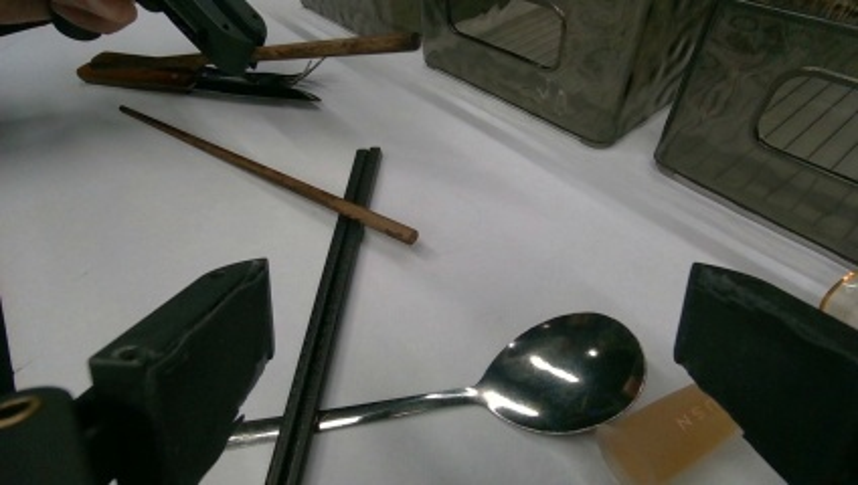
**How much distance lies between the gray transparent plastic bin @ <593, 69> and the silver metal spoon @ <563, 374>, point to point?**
14.5 cm

